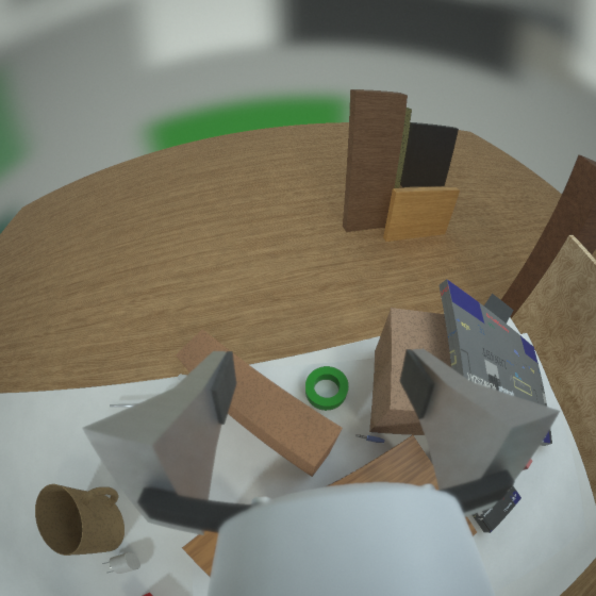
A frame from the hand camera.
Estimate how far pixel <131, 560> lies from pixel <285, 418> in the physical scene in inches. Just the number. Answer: 11.4
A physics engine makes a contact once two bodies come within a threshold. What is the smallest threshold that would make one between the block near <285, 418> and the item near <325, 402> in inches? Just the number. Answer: 1.6
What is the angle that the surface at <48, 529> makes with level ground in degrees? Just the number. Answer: 90
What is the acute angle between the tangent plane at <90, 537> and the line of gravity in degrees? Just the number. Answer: 0
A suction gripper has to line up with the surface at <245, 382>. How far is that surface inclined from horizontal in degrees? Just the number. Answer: 0
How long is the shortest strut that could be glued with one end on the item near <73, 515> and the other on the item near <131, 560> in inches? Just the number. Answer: 0.4
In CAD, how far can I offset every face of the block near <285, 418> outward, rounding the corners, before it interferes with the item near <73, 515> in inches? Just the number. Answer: 6.9
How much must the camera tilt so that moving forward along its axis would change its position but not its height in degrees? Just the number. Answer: 50
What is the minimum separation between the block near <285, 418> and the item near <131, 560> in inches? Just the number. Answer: 9.2
